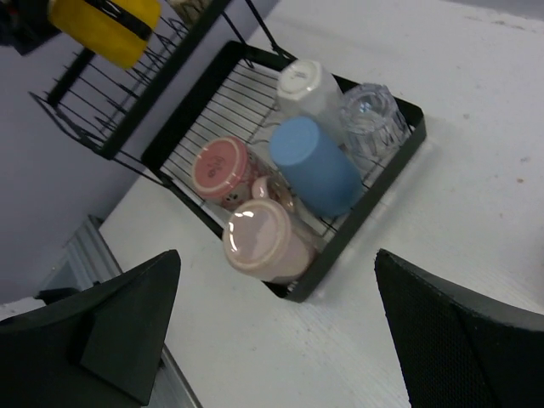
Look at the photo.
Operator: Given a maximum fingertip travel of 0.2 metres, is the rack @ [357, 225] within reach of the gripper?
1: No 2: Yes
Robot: 1
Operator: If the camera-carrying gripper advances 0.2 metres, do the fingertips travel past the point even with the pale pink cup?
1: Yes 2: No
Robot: 1
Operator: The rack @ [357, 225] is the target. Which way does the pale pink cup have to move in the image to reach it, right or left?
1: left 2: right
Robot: 2
